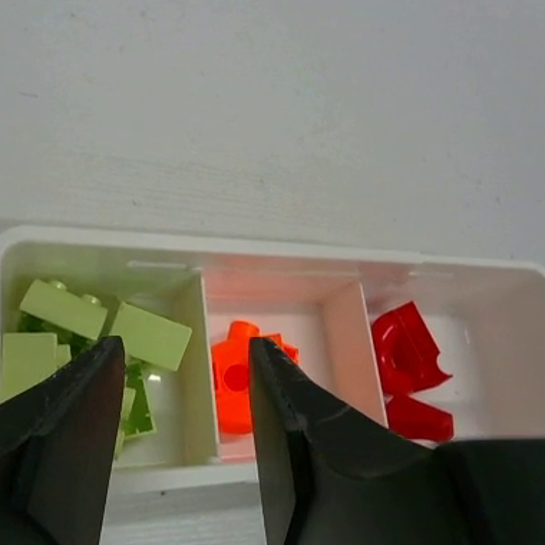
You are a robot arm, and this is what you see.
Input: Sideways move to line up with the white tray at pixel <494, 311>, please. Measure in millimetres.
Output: right by 175
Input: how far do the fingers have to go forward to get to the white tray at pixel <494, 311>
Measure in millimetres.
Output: 120
